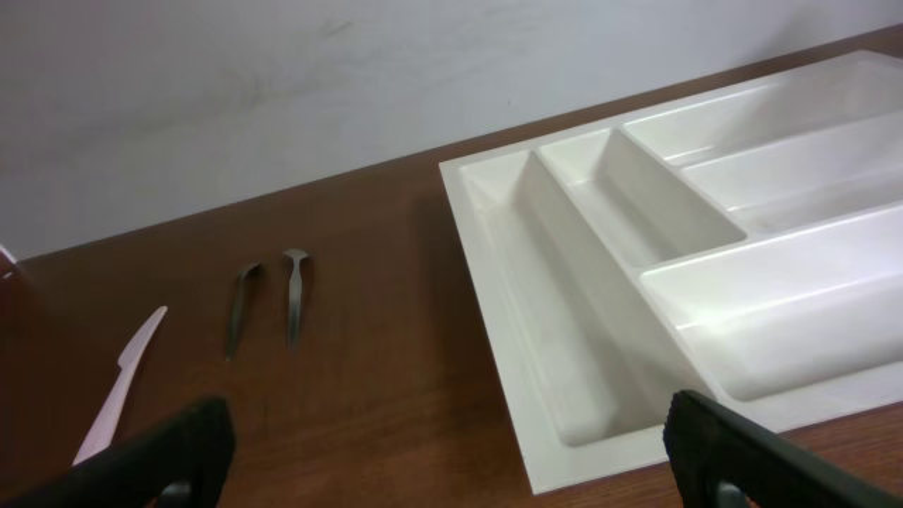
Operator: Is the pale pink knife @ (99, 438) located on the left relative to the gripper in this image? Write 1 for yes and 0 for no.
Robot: 1
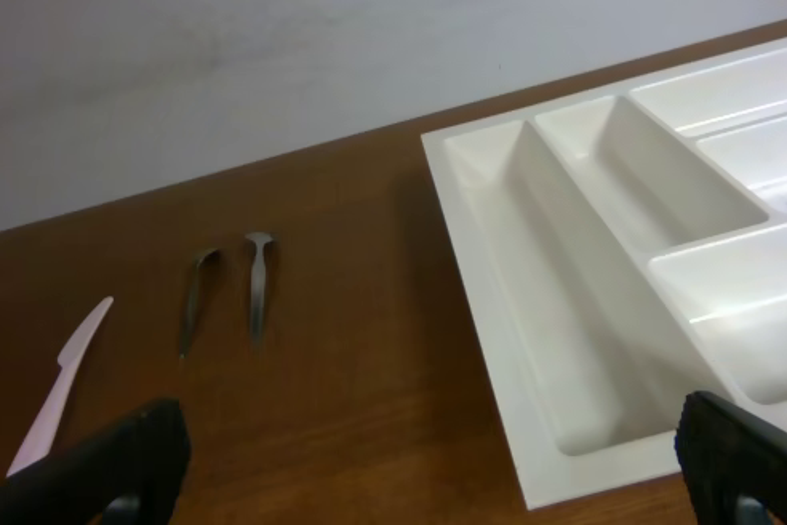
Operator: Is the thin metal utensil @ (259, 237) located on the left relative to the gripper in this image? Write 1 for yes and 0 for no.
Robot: 1
